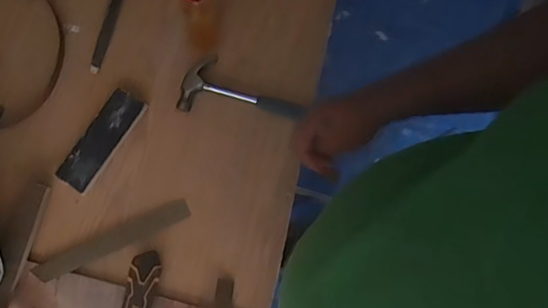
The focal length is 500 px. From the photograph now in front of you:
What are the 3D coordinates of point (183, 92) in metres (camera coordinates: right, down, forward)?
(-0.147, -0.100, 0.791)

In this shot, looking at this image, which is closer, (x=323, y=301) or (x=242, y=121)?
(x=323, y=301)

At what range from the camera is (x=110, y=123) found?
778 mm

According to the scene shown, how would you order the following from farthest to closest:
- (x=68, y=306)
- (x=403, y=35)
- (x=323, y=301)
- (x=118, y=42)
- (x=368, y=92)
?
(x=403, y=35) → (x=118, y=42) → (x=68, y=306) → (x=368, y=92) → (x=323, y=301)

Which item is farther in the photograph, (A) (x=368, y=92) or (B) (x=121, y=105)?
(B) (x=121, y=105)

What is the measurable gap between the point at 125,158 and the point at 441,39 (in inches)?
42.41

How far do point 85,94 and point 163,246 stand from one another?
0.902 ft

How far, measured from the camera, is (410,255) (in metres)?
0.30

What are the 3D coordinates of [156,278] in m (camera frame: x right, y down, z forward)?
(-0.173, 0.179, 0.733)

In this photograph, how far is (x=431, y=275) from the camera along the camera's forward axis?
288 mm

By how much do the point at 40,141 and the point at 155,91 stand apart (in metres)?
0.20

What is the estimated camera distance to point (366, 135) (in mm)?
565

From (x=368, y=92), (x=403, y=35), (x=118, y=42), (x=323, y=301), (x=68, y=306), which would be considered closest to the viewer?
(x=323, y=301)

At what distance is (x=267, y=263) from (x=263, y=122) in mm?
216

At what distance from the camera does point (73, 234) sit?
758 mm

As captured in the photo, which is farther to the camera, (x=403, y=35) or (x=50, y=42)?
(x=403, y=35)

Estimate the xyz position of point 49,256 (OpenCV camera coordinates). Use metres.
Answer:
(-0.346, 0.156, 0.752)

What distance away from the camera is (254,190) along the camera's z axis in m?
0.80

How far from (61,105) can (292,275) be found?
1.688 feet

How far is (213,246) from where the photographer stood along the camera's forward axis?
0.78 metres

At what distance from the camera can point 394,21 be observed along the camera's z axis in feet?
4.80

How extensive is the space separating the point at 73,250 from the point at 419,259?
0.61m

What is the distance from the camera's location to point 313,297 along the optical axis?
386 mm
